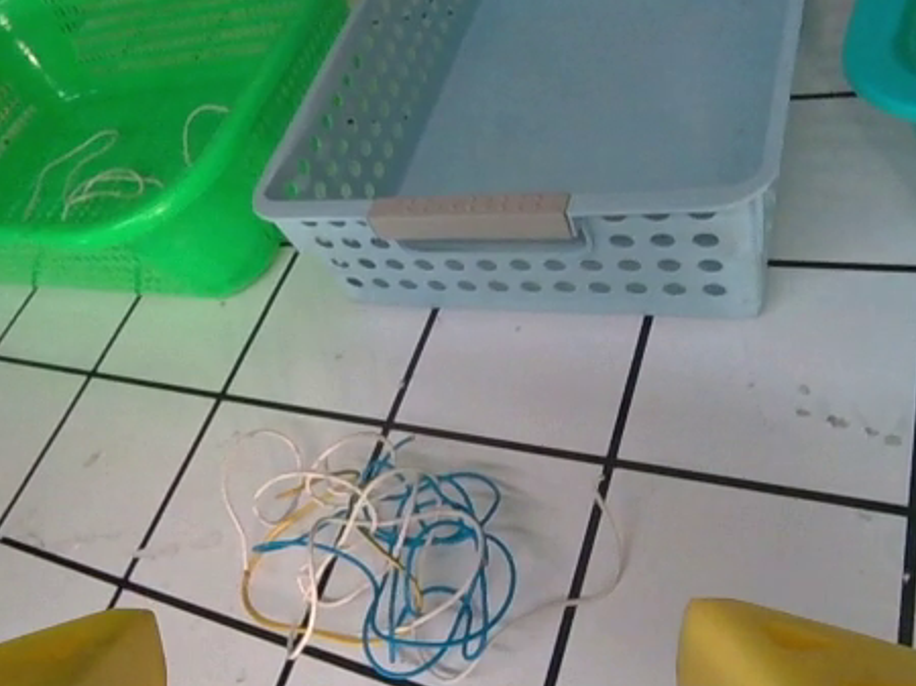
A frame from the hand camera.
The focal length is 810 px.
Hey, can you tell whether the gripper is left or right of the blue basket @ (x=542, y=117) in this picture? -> left
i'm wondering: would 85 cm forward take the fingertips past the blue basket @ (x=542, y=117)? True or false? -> true
